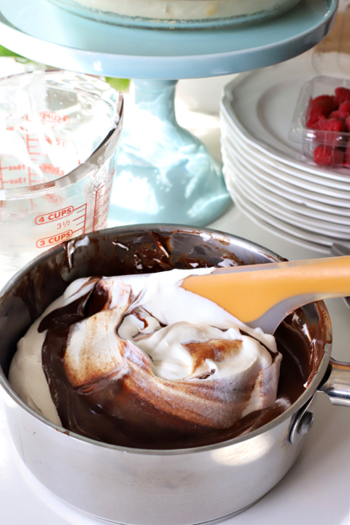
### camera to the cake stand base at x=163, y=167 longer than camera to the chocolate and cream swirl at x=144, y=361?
Yes

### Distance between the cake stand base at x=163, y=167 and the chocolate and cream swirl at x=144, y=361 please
Roughly 21.0 cm

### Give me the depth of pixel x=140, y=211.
Roughly 62.4 cm

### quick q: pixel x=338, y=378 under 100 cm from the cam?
Yes

